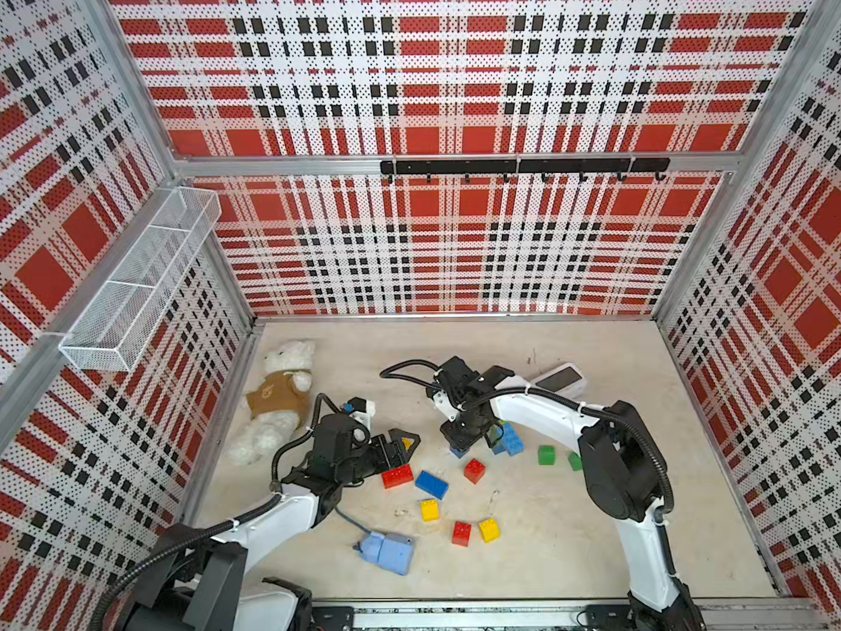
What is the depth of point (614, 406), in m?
0.571
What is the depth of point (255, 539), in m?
0.494
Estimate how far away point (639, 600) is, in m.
0.657
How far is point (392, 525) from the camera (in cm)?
86.9
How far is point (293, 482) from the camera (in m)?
0.645
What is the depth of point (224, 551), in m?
0.443
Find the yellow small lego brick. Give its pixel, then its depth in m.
(490, 529), 0.845 m
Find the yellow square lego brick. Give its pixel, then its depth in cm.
(429, 508), 86.8 cm
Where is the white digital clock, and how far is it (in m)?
(571, 383), 1.025 m
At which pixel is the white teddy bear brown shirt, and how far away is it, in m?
(276, 410), 0.934 m
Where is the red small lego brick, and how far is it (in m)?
(474, 470), 0.902 m
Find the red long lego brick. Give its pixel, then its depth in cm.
(394, 477), 91.3 cm
